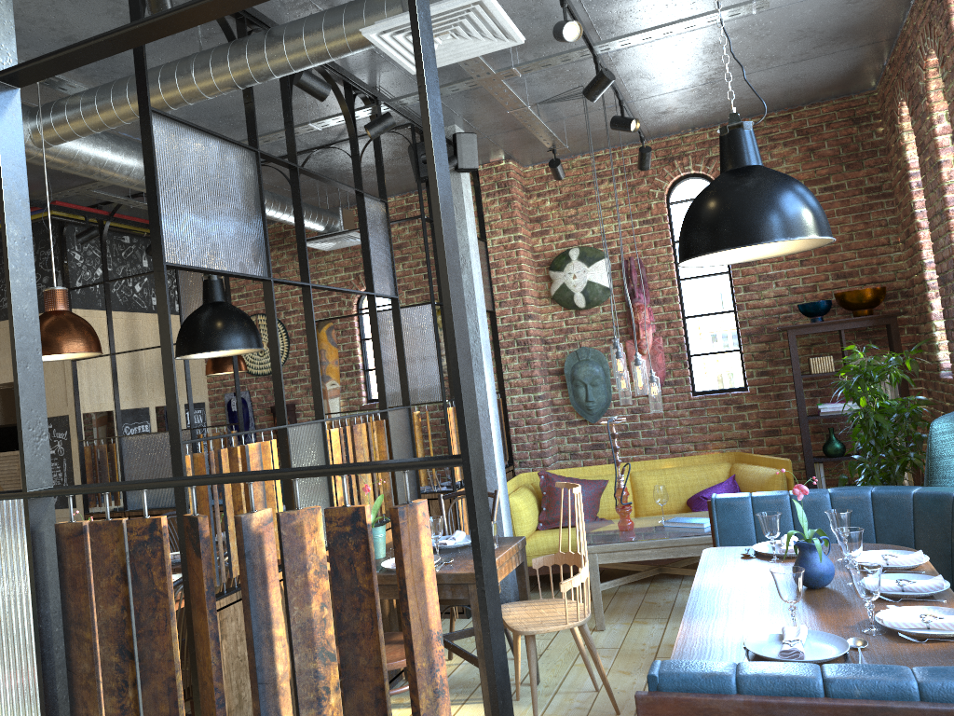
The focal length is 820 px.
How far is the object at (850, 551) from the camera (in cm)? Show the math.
Edge pixels: (849, 526), (849, 570)
True size ≈ 15.3 cm
Size in the image = 570 − 526 = 44 px
Distance from the camera = focal length × true size ÷ size in the image = 820 × 15.3 ÷ 44 = 285.1 cm
